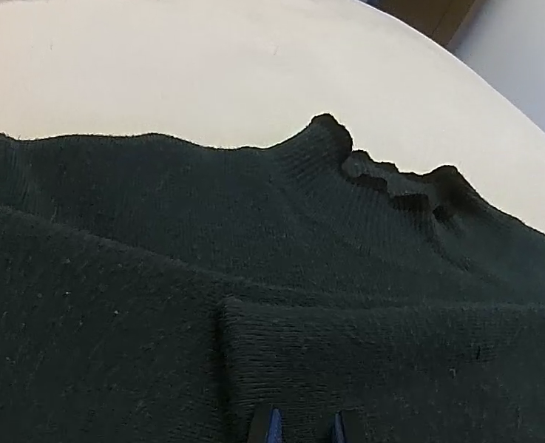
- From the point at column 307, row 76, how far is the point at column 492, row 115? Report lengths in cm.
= 41.3
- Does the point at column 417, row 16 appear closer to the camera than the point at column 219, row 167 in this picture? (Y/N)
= N
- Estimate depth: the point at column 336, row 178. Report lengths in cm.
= 23.7
